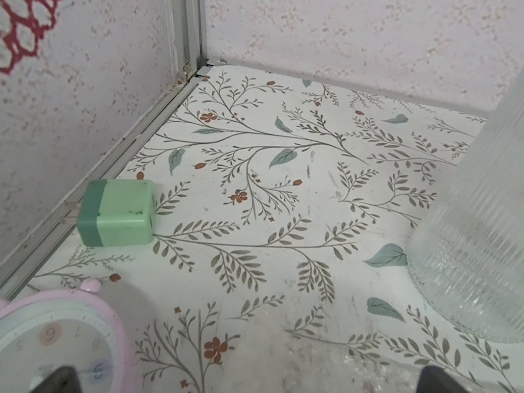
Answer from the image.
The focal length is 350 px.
How broad is the green block in cm? Format: JSON
Answer:
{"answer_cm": 4}
Which object, the green block or the pink clock, has more distance to the camera? Format: JSON
Answer:
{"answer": "green block"}
How far would I have to move to get from the green block at pixel x=118, y=203 to the pink clock at pixel x=58, y=327 in a straight line in cm? Format: JSON
Answer:
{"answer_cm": 8}
